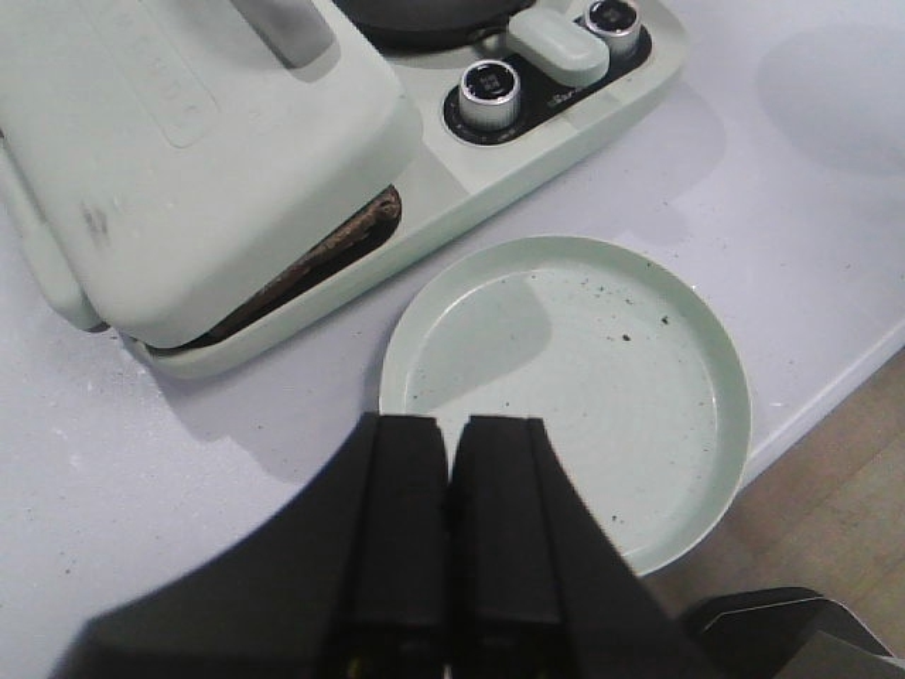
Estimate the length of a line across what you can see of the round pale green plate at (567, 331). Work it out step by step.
Actual size ≈ 18.3 cm
Edge pixels: (431, 281), (740, 477)
Size in pixels = √((740 − 431)² + (477 − 281)²) = 366 px
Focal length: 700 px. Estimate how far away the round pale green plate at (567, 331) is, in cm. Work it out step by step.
Distance = focal length × actual size ÷ size in pixels = 700 × 18.3 ÷ 366 = 35.0 cm
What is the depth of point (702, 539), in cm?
31.7
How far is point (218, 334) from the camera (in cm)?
32.6
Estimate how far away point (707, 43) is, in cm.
47.9
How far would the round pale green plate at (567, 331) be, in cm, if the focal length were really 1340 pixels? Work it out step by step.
Distance = focal length × actual size ÷ size in pixels = 1340 × 18.3 ÷ 366 = 67.0 cm
